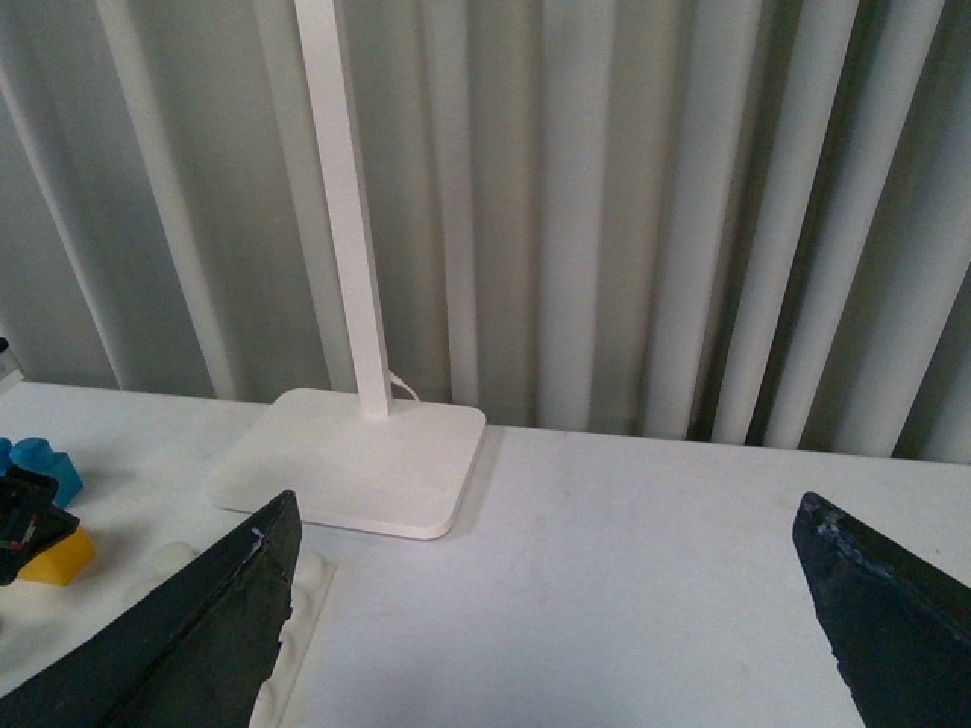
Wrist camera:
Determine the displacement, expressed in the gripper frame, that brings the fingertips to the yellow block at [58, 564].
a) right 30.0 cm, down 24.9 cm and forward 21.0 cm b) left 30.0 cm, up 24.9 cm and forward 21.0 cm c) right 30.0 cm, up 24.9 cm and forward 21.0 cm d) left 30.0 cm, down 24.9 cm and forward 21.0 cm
d) left 30.0 cm, down 24.9 cm and forward 21.0 cm
